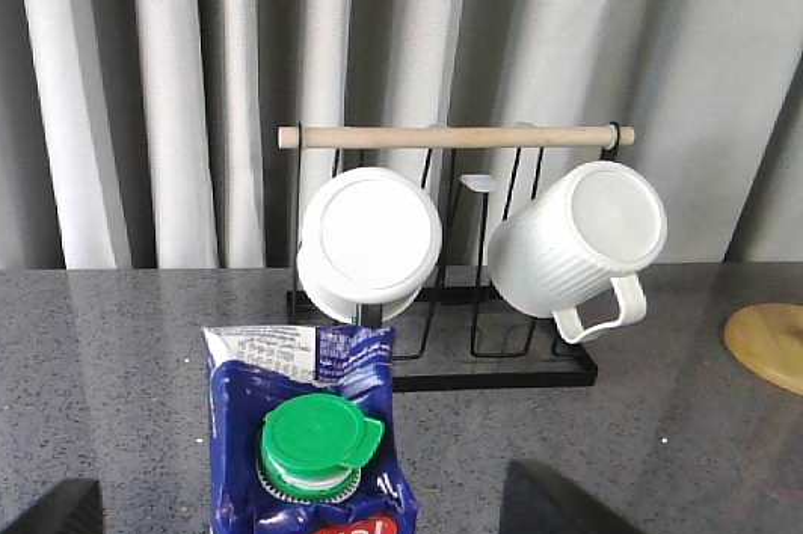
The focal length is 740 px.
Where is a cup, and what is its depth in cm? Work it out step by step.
Pixel: (586, 237)
Edges: (520, 310), (661, 203)
Apparent span = √((661 − 520)² + (310 − 203)²) = 177 px
Physical span ≈ 11.4 cm
Distance = focal length × physical span ÷ apparent span = 740 × 11.4 ÷ 177 = 47.7 cm
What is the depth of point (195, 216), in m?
0.654
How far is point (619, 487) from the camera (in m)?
0.471
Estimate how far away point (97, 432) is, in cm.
49.1
